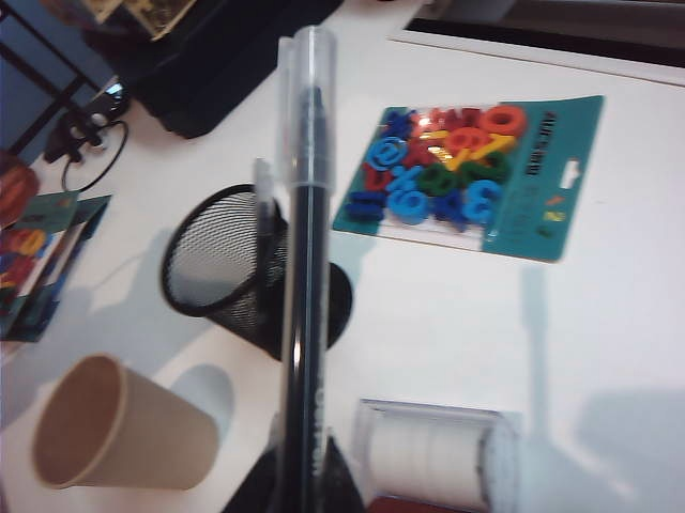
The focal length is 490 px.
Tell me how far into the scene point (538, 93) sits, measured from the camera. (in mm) Roughly 365 millimetres
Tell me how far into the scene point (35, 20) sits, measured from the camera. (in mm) Roughly 2217 millimetres
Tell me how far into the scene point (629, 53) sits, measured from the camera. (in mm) Roughly 344 millimetres
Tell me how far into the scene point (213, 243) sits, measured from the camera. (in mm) Roughly 331 millimetres
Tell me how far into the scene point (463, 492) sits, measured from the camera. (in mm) Roughly 222 millimetres
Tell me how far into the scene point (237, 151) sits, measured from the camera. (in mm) Roughly 517 millimetres
